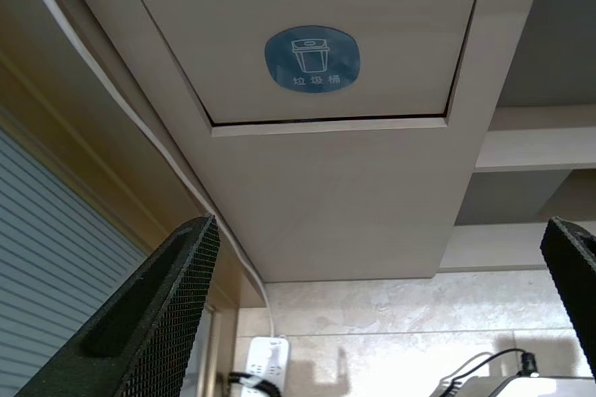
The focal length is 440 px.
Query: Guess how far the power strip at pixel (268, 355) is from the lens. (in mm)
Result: 964
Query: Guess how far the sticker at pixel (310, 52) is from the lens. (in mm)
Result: 440
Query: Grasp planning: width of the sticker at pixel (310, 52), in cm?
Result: 9.6
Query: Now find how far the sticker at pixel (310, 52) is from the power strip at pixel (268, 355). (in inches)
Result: 27.3
